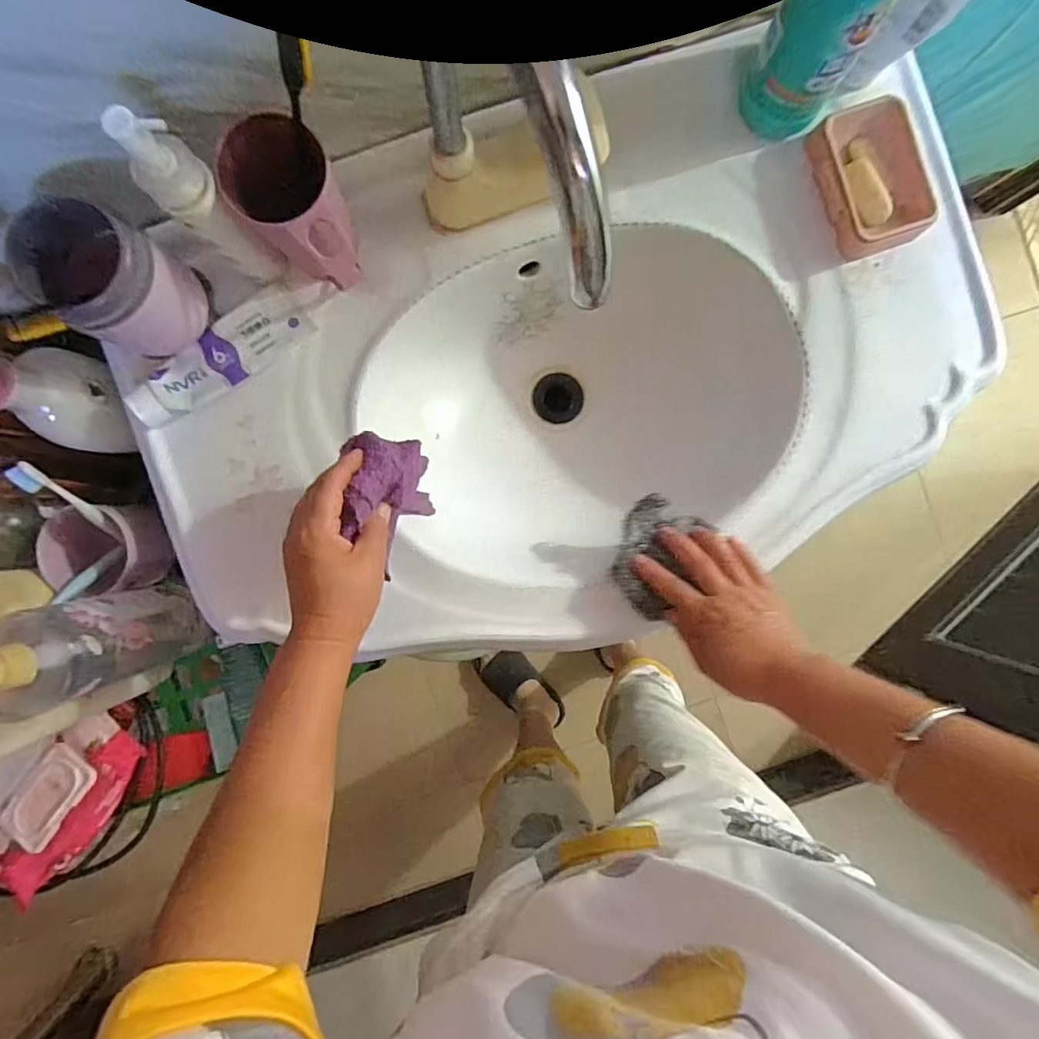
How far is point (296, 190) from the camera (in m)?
0.393
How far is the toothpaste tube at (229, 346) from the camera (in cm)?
47.5
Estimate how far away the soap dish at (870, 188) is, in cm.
47.4
